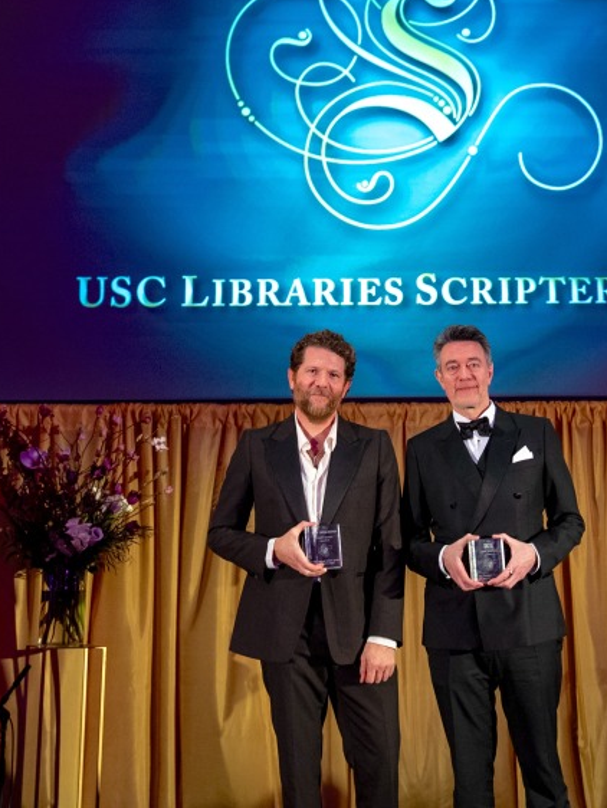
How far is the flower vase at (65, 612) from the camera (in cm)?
486.7
